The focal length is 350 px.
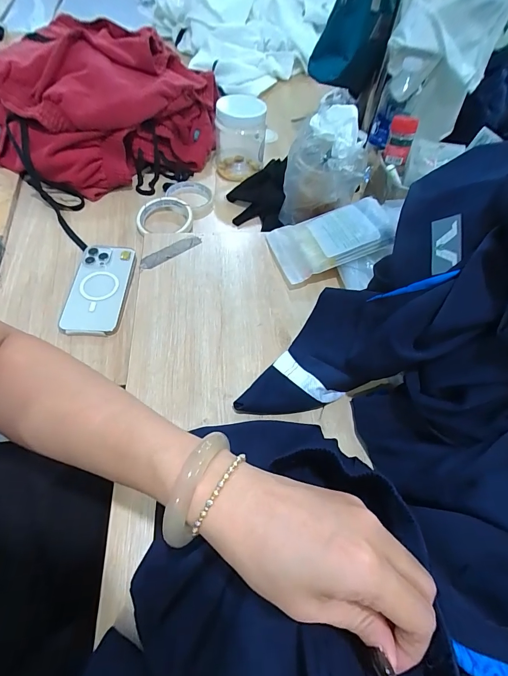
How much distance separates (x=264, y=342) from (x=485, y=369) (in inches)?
9.31

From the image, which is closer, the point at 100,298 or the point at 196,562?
the point at 196,562

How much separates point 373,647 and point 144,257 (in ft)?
1.596

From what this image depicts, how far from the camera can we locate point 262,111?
623 mm

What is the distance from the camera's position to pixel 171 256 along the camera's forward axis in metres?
0.516

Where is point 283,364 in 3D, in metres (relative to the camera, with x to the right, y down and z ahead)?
(0.034, 0.031, 0.412)

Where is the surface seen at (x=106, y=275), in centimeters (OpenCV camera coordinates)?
(-22.1, -9.4, 52.7)

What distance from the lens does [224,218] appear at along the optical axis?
64.8 centimetres

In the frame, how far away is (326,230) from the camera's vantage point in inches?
19.61

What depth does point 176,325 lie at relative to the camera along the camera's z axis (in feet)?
1.472

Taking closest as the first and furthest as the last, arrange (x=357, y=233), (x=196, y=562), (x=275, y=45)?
(x=196, y=562) < (x=357, y=233) < (x=275, y=45)

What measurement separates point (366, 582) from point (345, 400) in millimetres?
253

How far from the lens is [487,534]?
0.253 metres

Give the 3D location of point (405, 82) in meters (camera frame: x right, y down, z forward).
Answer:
(0.261, -0.442, 0.607)

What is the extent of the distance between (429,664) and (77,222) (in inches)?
27.92

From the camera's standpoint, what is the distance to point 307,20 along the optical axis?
3.367 ft

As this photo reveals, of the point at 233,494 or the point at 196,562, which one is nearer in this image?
the point at 233,494

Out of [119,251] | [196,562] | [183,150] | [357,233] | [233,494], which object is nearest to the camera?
[233,494]

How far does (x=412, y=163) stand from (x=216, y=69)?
2.089 ft

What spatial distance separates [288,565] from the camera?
0.570 feet

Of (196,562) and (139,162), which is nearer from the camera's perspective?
(196,562)

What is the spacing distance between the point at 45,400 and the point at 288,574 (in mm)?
191

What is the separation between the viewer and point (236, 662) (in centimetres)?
22.5
